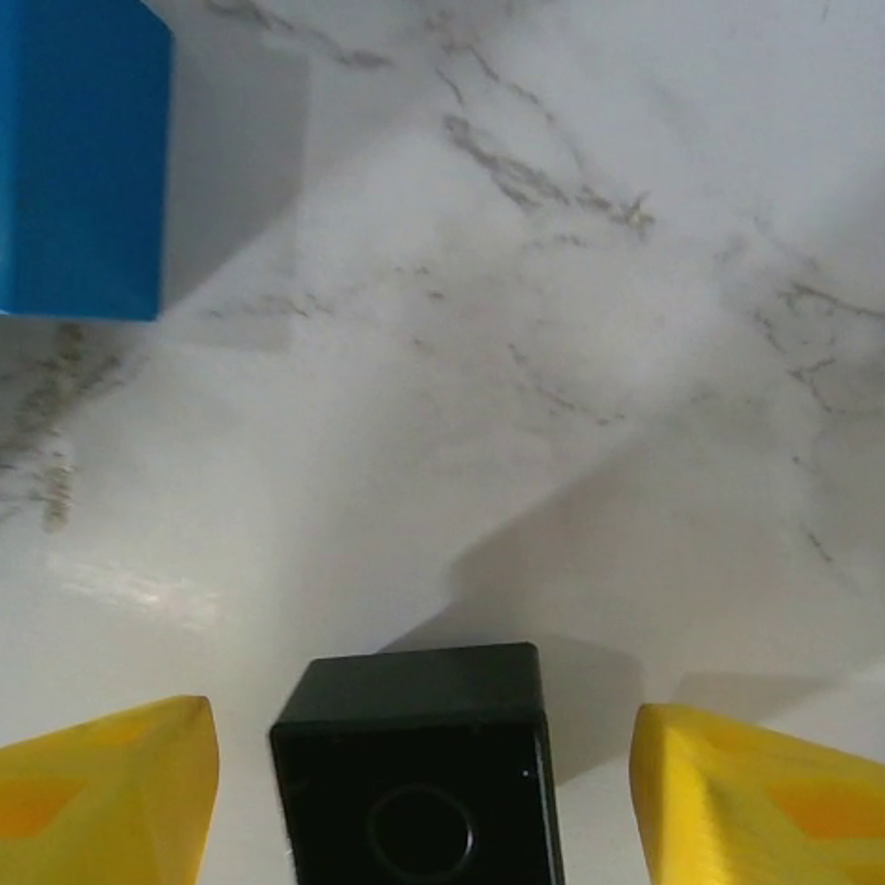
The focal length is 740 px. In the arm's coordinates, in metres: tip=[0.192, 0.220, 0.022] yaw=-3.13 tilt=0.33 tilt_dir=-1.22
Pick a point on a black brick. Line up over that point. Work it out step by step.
Black brick: at (416, 758)
Going straight down, the gripper lands at: (425, 739)
Offset right in the picture ~ 0.000 m
Offset up in the picture ~ 0.003 m
Picture right, in the arm's axes = (cos(yaw), sin(yaw)) = (cos(-3.13), sin(-3.13)) = (-1.000, -0.012)
Picture up, in the arm's axes = (-sin(yaw), cos(yaw)) = (0.012, -1.000)
Move = offset right * picture right + offset up * picture up = 0.000 * (-1.000, -0.012) + 0.003 * (0.012, -1.000) = (0.000, -0.003) m
Target = tip + move = (0.192, 0.220) + (0.000, -0.003) = (0.192, 0.217) m
Distance to move = sqrt(0.000**2 + (-0.003)**2) = 0.003 m
Lined up before moving (within 0.02 m)? 0.003 < 0.02, so yes
